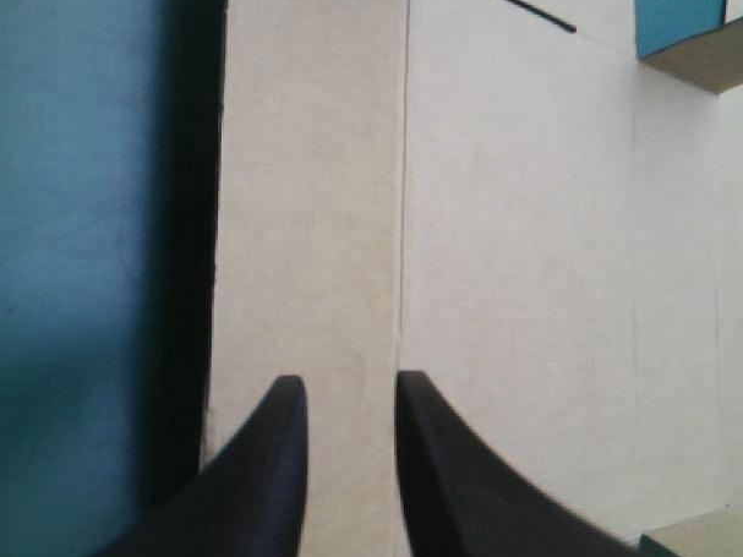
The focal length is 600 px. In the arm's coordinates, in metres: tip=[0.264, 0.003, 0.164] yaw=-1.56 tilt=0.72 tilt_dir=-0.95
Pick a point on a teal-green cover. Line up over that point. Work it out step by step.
Teal-green cover: pixel (70, 240)
Spot straight below the gripper: (175, 363)
Offset right in the picture ≈ -0.031 m
Offset up in the picture ≈ 0.041 m
Picture right, in the arm's axes = (cos(yaw), sin(yaw)) = (cos(-1.56), sin(-1.56)) = (0.011, -1.000)
Picture up, in the arm's axes = (-sin(yaw), cos(yaw)) = (1.000, 0.011)
Move = offset right * picture right + offset up * picture up = -0.031 * (0.011, -1.000) + 0.041 * (1.000, 0.011) = (0.041, 0.031) m
Target = tip + move = (0.264, 0.003) + (0.041, 0.031) = (0.305, 0.034) m
Distance to move = sqrt(0.041^2 + 0.031^2) = 0.051 m
Lined up already (within 0.02 m)? 0.051 >= 0.02, so no
